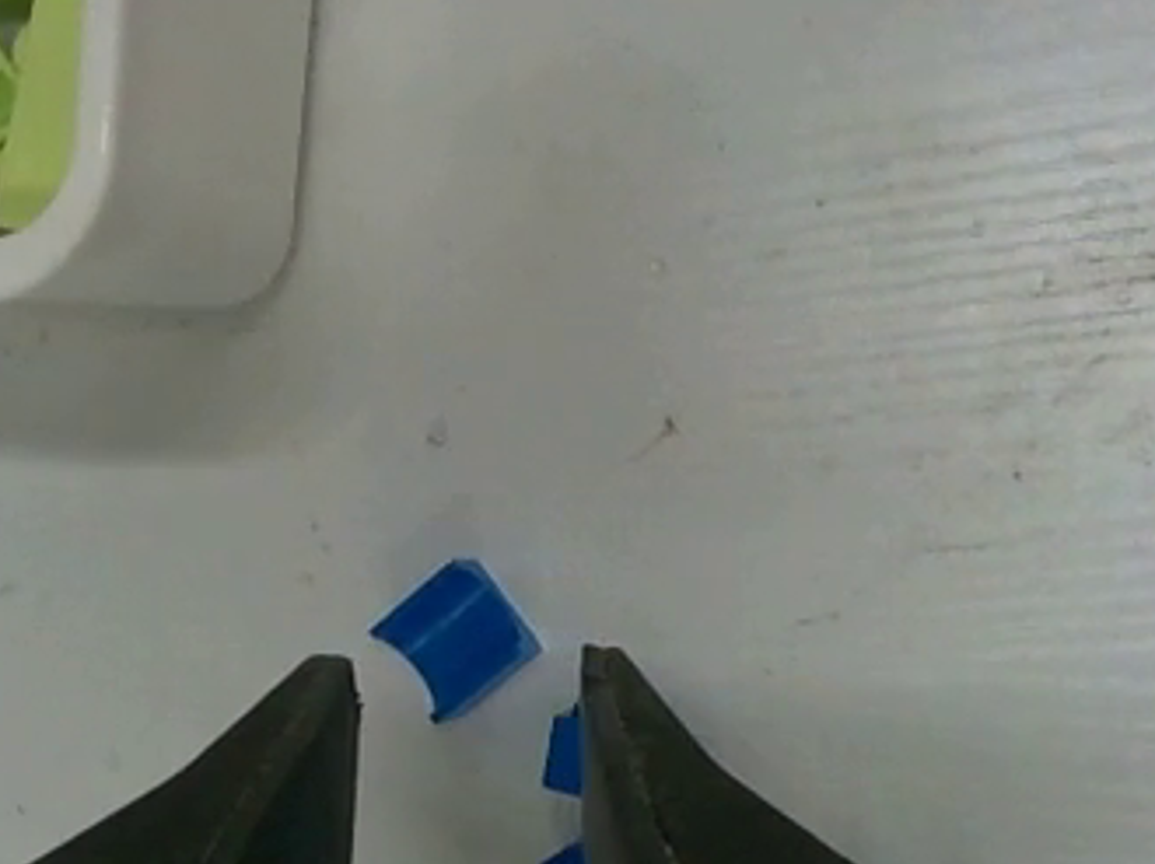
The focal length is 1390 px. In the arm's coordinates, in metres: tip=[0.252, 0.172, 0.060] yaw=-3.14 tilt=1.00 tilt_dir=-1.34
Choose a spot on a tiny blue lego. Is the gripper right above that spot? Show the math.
Tiny blue lego: at (456, 624)
Where the gripper would land: (574, 668)
Gap right in the image: about -0.014 m
Gap up in the image: about 0.007 m
Image right, in the arm's axes = (cos(yaw), sin(yaw)) = (cos(-3.14), sin(-3.14)) = (-1.000, -0.002)
Image up, in the arm's axes = (-sin(yaw), cos(yaw)) = (0.002, -1.000)
Move = gap right * image right + gap up * image up = -0.014 * (-1.000, -0.002) + 0.007 * (0.002, -1.000) = (0.014, -0.007) m
New position = tip + move = (0.252, 0.172) + (0.014, -0.007) = (0.266, 0.165) m
Length of the move = sqrt(0.014^2 + (-0.007)^2) = 0.016 m
Lined up (within 0.02 m)? 0.016 < 0.02, so yes
